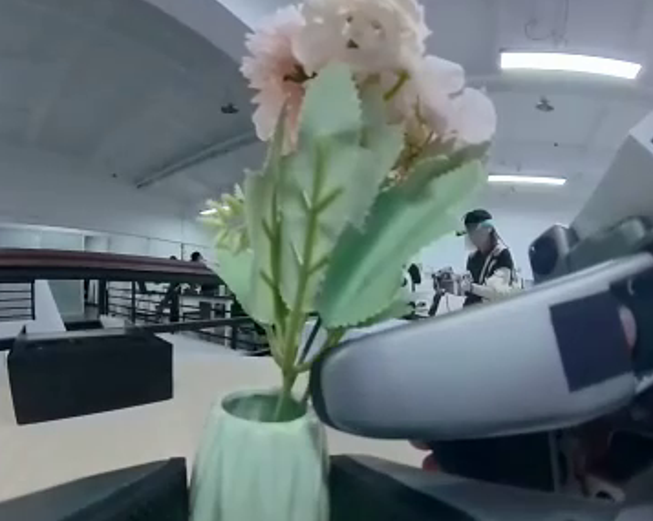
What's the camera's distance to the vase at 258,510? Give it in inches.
2.1in
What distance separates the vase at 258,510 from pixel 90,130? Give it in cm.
501.3cm
